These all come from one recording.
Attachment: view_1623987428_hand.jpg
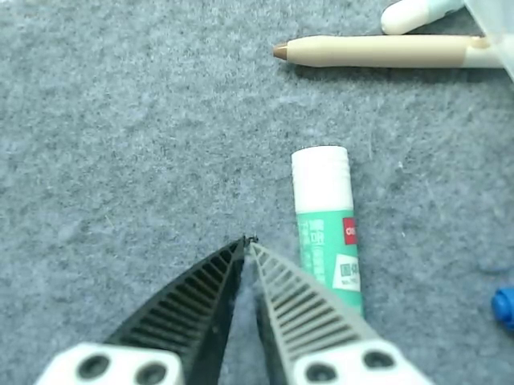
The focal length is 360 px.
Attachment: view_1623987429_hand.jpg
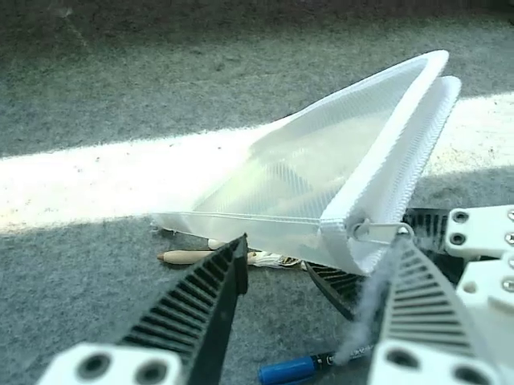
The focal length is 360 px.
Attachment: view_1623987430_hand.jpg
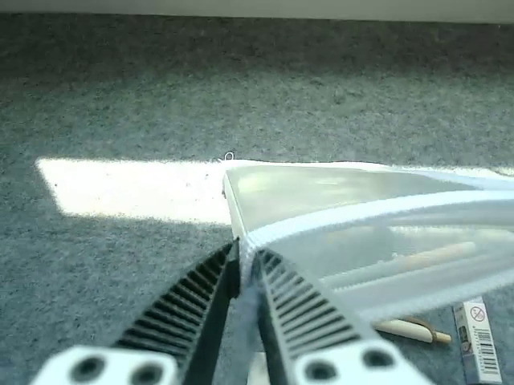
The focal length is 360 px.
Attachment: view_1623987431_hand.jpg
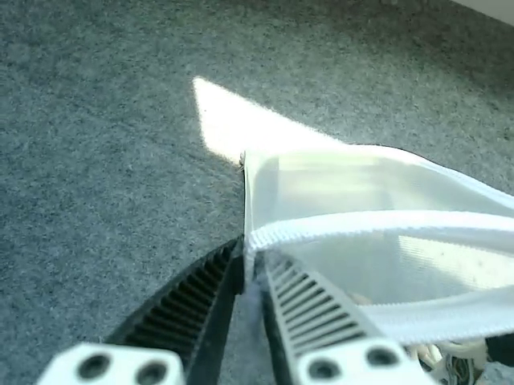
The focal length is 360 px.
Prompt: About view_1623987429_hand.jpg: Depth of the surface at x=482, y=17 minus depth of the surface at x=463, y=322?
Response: 0.424 metres.

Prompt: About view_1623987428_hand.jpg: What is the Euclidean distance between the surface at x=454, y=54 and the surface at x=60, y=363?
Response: 0.144 metres.

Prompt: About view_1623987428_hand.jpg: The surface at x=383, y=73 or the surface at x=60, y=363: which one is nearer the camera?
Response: The surface at x=60, y=363.

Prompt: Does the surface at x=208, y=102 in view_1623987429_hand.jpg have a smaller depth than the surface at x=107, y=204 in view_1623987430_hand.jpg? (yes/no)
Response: No.

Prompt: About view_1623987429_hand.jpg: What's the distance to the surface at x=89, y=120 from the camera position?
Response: 0.346 metres.

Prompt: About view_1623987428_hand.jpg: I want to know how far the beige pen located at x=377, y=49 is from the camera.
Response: 0.130 metres.

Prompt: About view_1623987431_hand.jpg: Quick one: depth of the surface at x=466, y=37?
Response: 0.377 metres.

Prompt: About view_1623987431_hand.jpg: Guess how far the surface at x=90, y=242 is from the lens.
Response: 0.275 metres.

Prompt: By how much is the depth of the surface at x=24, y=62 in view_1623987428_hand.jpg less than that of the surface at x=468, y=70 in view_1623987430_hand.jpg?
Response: 0.245 metres.

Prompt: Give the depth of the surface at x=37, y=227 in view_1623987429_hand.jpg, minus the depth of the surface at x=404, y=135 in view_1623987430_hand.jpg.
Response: -0.064 metres.

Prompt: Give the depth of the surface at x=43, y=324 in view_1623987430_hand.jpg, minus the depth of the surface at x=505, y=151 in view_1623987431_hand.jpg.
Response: -0.080 metres.

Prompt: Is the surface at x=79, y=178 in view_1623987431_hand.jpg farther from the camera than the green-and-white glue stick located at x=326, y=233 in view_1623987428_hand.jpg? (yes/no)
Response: Yes.

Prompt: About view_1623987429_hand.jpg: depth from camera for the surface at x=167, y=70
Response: 0.387 metres.

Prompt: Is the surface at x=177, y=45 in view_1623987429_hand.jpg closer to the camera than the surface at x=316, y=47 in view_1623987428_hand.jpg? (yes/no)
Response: No.

